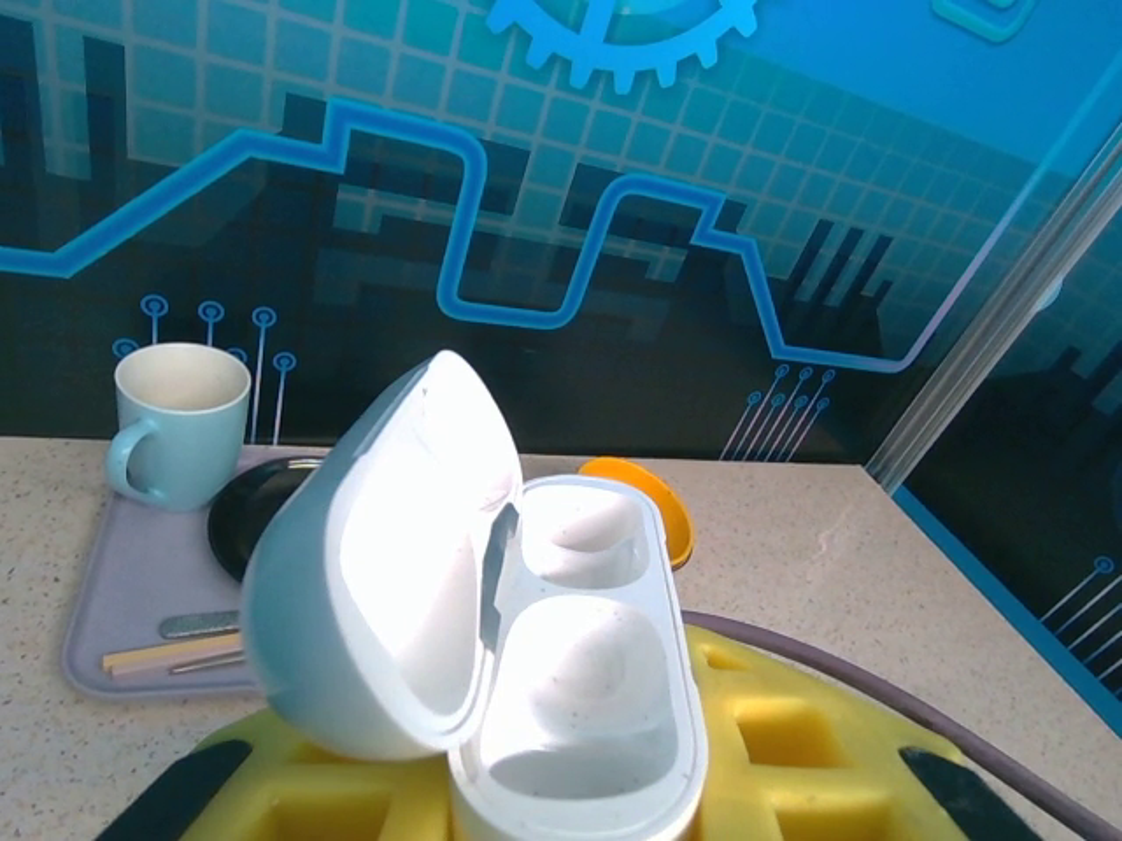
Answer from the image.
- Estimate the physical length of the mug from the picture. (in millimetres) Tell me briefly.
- Approximately 118mm.
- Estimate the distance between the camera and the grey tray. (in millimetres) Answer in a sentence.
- It's about 454mm away.
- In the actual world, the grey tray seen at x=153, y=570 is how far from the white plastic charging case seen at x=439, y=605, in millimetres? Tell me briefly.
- ~475mm
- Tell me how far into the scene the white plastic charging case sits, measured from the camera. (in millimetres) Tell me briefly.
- Around 66mm.
